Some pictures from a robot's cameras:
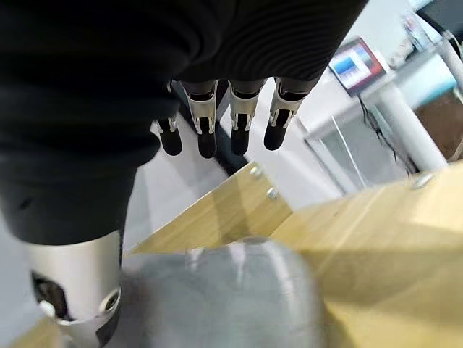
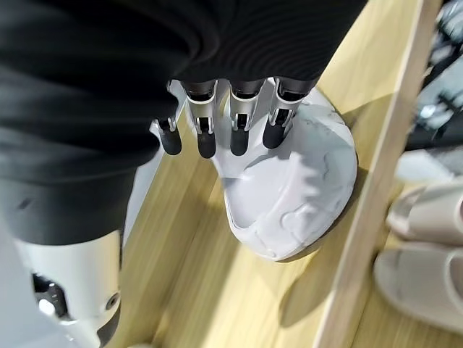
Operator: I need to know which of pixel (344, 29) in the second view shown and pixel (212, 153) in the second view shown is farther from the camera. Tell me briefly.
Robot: Pixel (212, 153) in the second view shown, I'd say.
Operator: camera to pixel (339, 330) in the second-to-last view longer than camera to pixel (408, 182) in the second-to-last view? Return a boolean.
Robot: False
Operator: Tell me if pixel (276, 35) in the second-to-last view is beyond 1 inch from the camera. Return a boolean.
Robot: True
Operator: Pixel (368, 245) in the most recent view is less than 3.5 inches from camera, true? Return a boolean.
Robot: False
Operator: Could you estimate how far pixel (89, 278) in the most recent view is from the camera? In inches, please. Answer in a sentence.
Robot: It's roughly 2.7 inches from the lens.
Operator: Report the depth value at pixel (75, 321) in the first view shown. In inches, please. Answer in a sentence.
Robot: It's roughly 2.8 inches from the lens.
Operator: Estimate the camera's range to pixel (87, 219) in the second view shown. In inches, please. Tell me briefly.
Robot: 2.4 inches or so.
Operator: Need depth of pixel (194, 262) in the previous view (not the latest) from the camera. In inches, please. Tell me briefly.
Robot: Looks like 5.7 inches.
